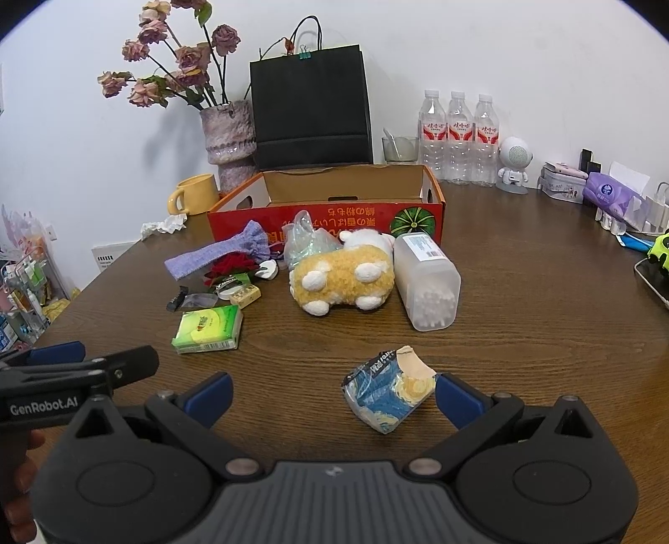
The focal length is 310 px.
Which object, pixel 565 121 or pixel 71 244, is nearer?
pixel 565 121

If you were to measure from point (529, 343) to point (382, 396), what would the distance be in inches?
6.42

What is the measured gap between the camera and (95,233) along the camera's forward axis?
1.038m

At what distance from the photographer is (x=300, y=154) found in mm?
634

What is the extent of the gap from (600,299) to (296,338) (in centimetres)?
37.8

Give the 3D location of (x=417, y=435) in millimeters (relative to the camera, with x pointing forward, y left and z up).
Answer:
(202, -59, -95)

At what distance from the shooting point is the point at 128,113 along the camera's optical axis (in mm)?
711

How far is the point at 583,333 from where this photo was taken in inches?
9.93

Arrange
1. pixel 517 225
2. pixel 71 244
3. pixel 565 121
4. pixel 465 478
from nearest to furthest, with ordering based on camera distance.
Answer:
pixel 465 478 → pixel 517 225 → pixel 565 121 → pixel 71 244

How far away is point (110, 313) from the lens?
368mm

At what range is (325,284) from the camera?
296mm

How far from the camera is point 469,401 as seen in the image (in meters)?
0.099

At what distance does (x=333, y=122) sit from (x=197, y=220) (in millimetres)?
360

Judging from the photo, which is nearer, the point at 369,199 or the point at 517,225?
the point at 517,225

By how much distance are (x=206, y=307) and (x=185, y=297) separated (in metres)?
0.047

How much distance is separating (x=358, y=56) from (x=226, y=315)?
0.552 metres

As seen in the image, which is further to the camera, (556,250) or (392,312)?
(556,250)

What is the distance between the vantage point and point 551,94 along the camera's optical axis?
19.42 inches

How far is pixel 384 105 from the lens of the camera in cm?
63.0

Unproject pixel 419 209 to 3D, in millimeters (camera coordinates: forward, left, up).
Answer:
(365, -104, 114)

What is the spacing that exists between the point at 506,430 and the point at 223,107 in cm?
75.8

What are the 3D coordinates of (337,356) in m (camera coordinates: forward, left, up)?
(0.272, -0.002, -0.048)

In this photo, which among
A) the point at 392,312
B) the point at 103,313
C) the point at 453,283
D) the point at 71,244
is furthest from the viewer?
the point at 71,244
